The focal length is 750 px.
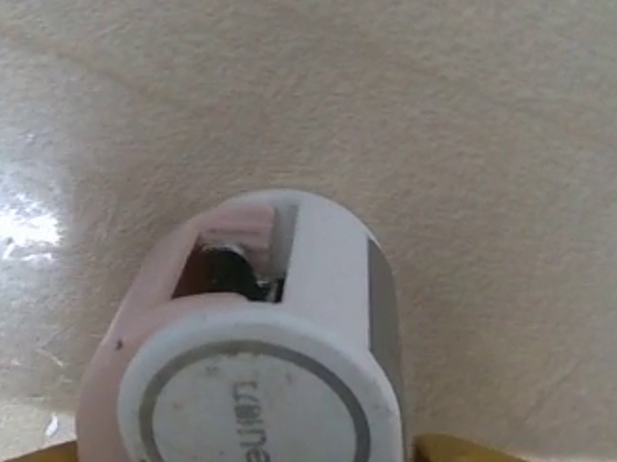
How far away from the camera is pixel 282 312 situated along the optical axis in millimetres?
66

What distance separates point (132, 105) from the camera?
82mm

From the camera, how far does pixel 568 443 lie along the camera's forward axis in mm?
100

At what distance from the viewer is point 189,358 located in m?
0.066

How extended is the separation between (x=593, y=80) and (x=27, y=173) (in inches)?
2.49

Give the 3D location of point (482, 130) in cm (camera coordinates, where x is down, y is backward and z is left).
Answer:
(-1.1, -8.1, -1.9)

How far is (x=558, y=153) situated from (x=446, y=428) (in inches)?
1.55

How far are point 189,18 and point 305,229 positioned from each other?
0.026 meters

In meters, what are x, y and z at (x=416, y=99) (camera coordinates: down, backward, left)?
(-0.014, -0.080, -0.011)

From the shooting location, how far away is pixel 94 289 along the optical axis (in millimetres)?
92

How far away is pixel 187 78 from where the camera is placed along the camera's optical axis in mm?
80

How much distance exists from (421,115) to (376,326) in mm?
23

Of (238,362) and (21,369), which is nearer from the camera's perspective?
(238,362)

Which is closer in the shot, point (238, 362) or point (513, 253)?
point (238, 362)

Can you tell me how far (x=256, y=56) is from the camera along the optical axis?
0.079 meters

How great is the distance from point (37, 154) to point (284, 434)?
43mm

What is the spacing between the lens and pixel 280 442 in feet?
0.226

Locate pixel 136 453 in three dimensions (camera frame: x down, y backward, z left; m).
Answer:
(0.021, -0.071, 0.016)

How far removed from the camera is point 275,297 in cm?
7.2

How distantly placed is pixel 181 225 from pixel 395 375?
3.1 centimetres
